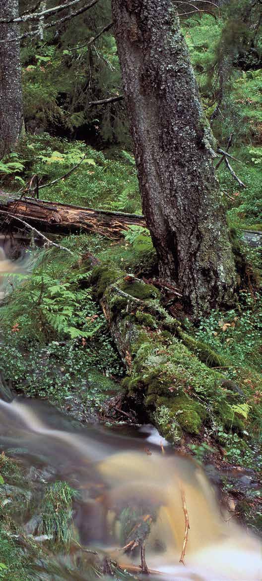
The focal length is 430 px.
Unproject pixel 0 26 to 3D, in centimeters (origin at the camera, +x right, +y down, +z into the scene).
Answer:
(-325, -656, 1061)

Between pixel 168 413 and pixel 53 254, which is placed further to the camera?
pixel 53 254

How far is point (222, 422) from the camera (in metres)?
3.74

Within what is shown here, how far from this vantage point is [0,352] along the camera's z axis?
5.20 meters

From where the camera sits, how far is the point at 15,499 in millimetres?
3158

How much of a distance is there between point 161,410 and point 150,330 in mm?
1207

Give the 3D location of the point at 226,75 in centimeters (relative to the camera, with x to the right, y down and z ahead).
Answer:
(162, -367, 727)

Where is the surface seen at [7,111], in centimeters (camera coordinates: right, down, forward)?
(-332, -482, 1145)

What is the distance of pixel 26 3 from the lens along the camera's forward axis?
47.8 feet

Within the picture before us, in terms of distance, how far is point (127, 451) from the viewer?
3947 mm

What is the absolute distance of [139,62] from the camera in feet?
16.7

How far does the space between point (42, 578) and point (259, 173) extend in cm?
1023

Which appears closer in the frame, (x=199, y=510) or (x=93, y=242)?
(x=199, y=510)

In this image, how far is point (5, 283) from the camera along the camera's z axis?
282 inches

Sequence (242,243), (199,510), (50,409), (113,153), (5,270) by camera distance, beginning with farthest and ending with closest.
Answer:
(113,153), (5,270), (242,243), (50,409), (199,510)

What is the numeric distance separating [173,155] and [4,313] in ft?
10.2

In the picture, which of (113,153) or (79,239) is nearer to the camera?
(79,239)

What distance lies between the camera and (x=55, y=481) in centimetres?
353

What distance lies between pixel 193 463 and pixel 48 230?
5877mm

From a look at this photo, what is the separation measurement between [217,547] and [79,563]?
991 millimetres

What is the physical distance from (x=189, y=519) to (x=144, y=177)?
388cm

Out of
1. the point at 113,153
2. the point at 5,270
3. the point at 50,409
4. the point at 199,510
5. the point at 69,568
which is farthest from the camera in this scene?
the point at 113,153

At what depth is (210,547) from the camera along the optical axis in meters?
3.06
